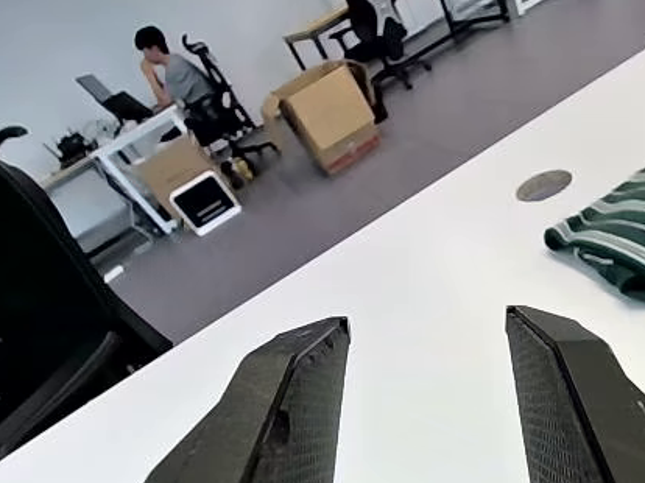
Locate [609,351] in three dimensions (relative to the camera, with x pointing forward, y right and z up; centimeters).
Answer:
(6.4, 4.3, -1.6)

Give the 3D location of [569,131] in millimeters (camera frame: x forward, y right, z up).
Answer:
(481, 258, 116)

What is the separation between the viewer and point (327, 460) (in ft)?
0.268

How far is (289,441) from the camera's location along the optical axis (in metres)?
0.066

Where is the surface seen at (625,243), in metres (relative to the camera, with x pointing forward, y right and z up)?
(0.292, 0.201, 0.000)

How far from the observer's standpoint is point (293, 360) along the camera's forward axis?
0.074 meters

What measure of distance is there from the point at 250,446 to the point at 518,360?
0.055m

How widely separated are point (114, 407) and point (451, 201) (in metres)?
0.406

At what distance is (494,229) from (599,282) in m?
0.124

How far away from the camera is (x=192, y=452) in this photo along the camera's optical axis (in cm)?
6.0

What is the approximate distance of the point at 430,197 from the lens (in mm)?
514

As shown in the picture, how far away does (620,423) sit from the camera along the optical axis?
2.09 inches

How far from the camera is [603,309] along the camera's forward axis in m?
0.278

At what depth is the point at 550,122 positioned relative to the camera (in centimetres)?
51.7

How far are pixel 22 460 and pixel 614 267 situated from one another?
0.597 meters

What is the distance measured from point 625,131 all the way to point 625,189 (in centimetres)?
12.4

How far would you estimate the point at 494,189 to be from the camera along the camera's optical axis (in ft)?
1.522
